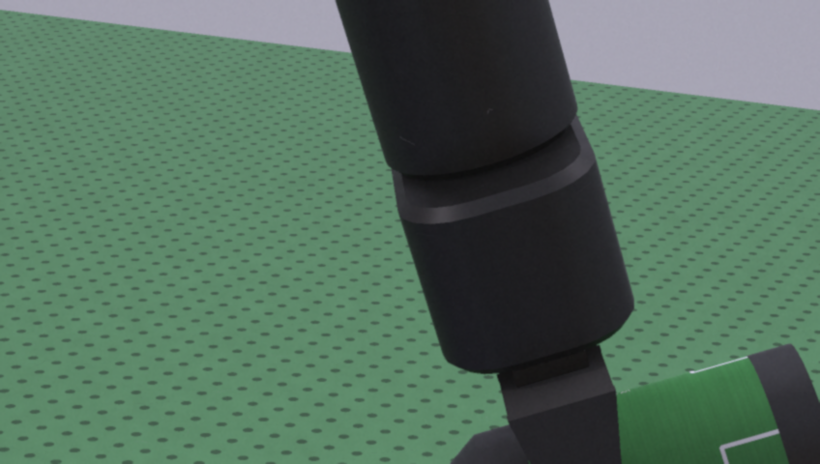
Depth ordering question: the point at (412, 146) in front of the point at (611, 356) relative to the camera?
Yep.
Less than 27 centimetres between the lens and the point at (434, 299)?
Nope.
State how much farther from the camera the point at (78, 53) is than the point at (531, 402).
476.0 centimetres.
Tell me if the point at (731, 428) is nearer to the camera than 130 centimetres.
Yep.
